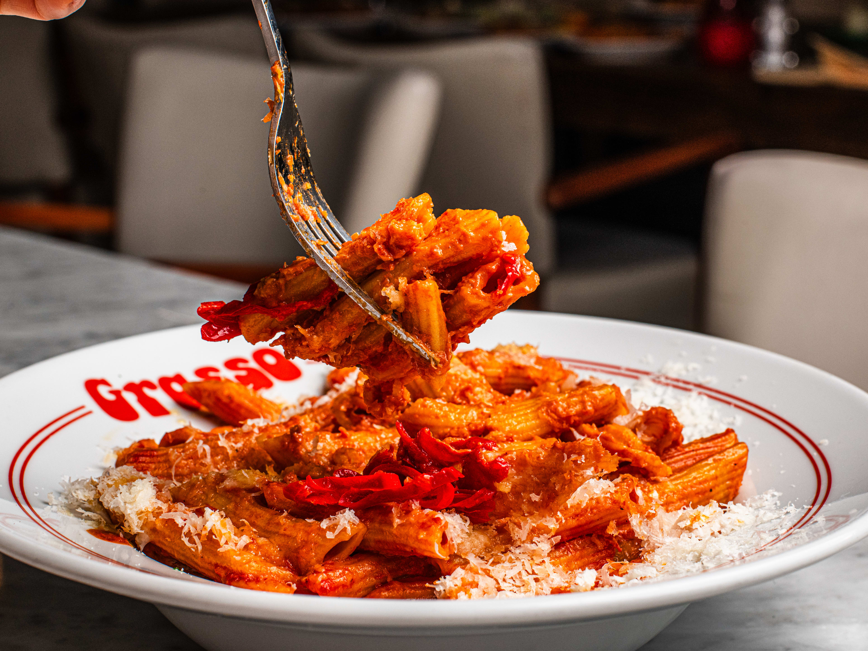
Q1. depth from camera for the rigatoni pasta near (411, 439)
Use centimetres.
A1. 40.6

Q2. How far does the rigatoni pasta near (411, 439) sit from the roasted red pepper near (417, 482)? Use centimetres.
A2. 2.7

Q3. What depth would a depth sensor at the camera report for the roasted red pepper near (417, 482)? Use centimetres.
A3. 38.1

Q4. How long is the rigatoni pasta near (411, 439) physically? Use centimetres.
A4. 17.6

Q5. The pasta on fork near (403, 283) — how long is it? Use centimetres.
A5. 8.7

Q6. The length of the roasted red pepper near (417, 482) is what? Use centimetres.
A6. 6.0

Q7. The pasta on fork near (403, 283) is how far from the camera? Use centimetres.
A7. 38.1

